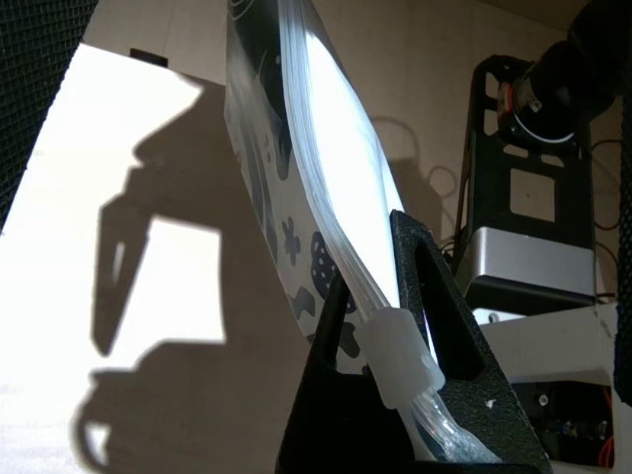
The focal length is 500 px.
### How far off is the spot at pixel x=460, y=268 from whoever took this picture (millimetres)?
501 mm.

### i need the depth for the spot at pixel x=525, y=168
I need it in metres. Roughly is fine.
0.53 m.

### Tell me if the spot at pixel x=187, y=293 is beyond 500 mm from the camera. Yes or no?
No.

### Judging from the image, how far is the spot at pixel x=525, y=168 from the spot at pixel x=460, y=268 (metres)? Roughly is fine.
0.14 m.

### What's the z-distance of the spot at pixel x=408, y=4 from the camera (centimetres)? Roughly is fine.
141 cm.

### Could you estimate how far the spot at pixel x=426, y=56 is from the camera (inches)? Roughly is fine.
54 in.

